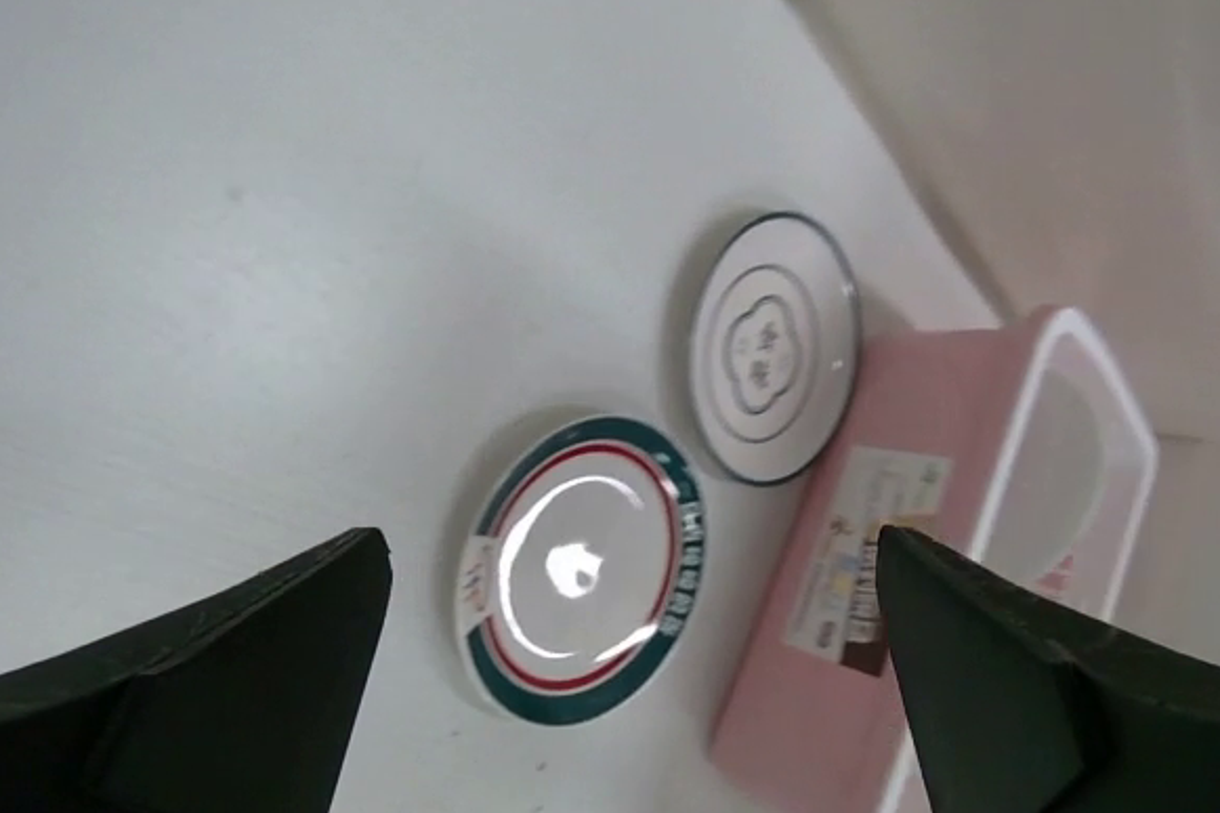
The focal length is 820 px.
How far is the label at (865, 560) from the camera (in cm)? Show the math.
Actual span ≈ 14.8 cm
Endpoints: (831, 660), (903, 451)
Apparent span = √((903 − 831)² + (660 − 451)²) = 221 px
Distance from the camera = focal length × actual span / apparent span = 820 × 14.8 / 221 = 54.9 cm
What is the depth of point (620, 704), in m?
0.512
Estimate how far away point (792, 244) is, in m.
0.541
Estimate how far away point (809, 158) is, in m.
0.554
